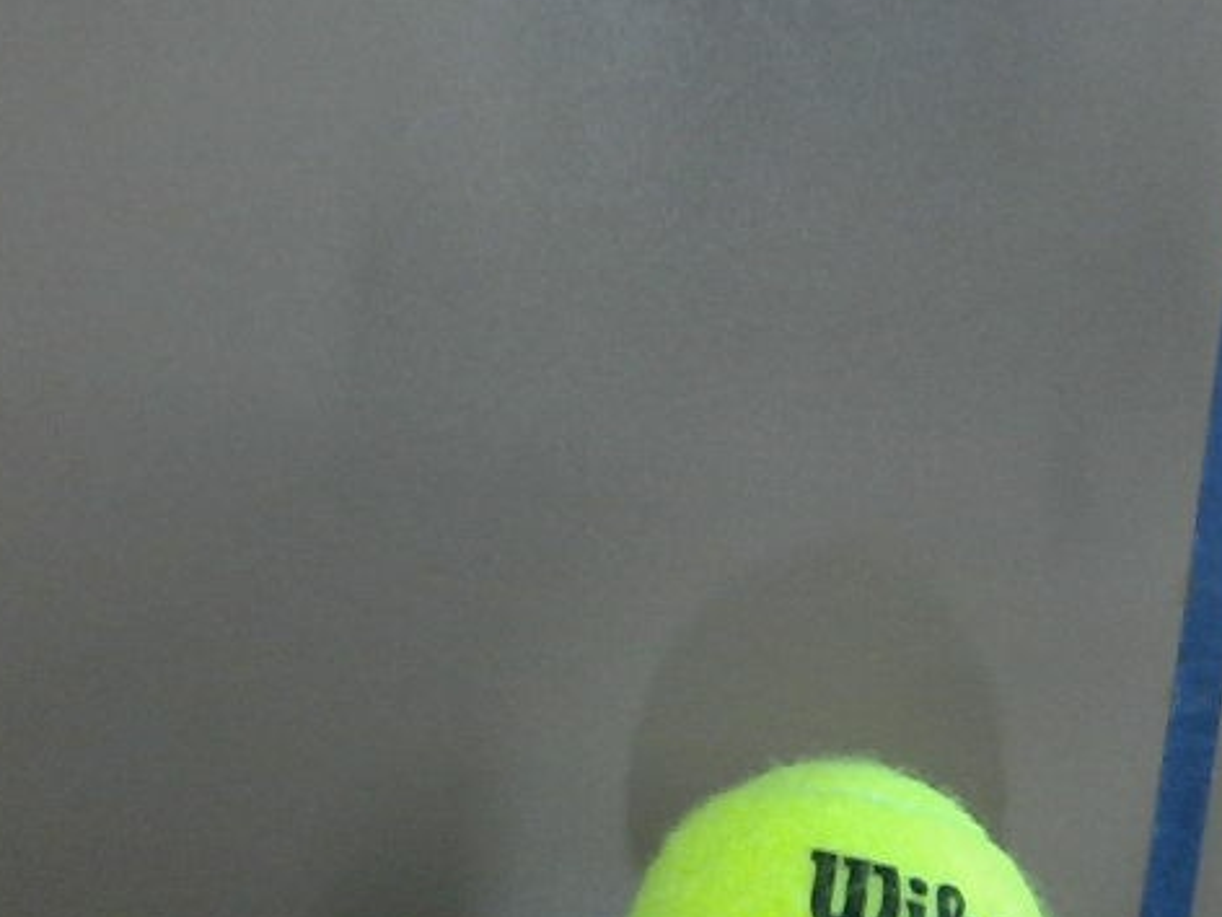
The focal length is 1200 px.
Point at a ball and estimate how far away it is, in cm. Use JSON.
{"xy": [832, 876], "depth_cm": 17.0}
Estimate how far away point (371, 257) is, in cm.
21.7
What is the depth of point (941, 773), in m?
0.223
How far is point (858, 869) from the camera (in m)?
0.170
